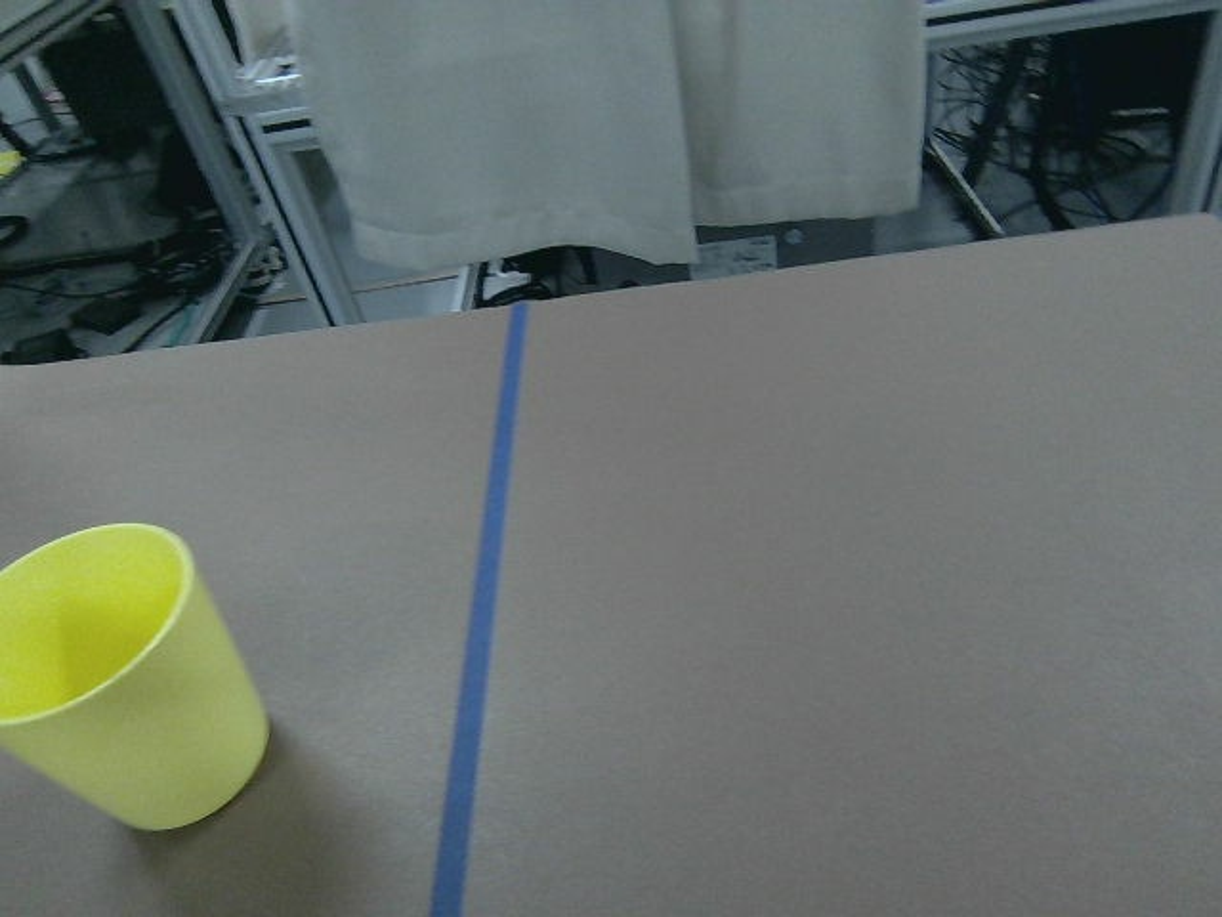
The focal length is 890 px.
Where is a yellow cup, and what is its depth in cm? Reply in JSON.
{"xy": [128, 702], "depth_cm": 25.0}
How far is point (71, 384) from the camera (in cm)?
54.6
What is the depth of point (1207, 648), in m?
0.293
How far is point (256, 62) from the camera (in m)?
1.107
